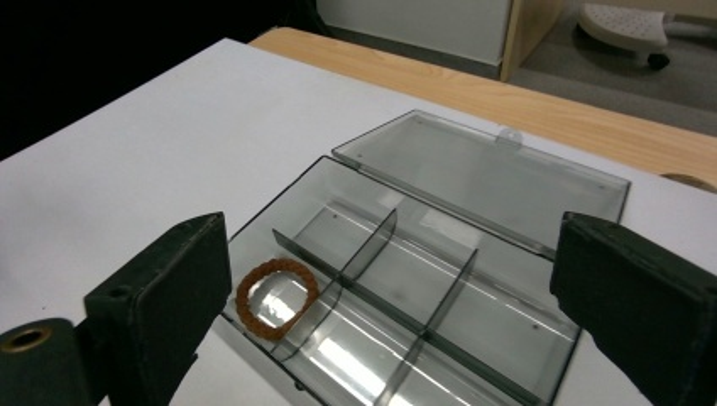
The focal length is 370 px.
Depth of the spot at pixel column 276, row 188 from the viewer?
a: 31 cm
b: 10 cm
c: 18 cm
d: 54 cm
a
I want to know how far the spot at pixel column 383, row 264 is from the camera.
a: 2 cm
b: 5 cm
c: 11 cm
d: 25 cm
d
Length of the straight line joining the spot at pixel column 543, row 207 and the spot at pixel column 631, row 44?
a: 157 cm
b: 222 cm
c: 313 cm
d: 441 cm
a
